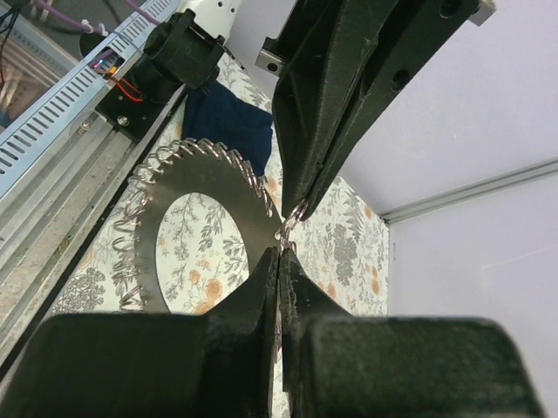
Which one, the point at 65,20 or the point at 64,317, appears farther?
the point at 65,20

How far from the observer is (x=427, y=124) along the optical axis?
2.705 feet

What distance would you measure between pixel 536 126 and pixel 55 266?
955 millimetres

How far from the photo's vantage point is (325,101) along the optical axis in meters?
0.154

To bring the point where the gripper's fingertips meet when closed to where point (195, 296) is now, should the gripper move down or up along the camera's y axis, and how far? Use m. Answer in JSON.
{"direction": "down", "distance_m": 0.101}

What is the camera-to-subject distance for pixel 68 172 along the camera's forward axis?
0.405 metres

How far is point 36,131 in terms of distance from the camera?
1.283ft

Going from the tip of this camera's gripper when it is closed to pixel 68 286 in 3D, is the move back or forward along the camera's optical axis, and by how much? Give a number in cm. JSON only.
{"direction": "forward", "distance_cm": 22.1}

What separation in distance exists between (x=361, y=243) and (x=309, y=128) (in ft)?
2.511

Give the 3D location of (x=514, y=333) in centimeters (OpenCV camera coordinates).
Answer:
(47.8, 24.9, 69.3)

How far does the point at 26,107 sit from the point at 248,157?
317mm

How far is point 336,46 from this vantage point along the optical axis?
0.144 metres

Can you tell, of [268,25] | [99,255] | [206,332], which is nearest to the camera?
[206,332]

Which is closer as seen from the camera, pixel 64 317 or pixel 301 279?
pixel 64 317

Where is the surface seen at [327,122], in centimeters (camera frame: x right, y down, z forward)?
(2.1, -4.2, 15.7)

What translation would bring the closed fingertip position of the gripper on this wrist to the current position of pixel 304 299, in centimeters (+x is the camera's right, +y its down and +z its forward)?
(0.7, 0.4, -6.0)

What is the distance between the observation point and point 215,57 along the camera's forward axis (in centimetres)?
43.9

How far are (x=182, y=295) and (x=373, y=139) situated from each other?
64.3cm

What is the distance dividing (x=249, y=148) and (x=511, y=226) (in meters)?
0.671

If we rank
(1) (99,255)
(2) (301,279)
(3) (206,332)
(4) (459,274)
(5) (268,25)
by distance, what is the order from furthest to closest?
(4) (459,274), (5) (268,25), (1) (99,255), (2) (301,279), (3) (206,332)

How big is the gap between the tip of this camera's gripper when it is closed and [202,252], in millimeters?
387

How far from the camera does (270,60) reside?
194mm

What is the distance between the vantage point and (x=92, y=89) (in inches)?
18.08

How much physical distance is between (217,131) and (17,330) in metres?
0.385

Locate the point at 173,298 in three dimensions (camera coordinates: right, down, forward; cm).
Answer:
(-14.6, 11.5, 45.7)

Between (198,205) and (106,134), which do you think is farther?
(198,205)

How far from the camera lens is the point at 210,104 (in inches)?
23.09
